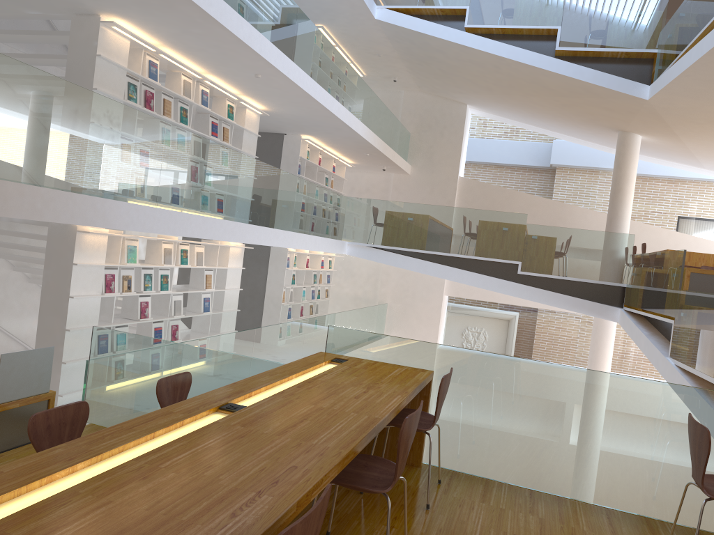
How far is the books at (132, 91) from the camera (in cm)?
662.9
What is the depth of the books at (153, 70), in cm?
691.5
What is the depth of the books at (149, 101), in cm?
692.1
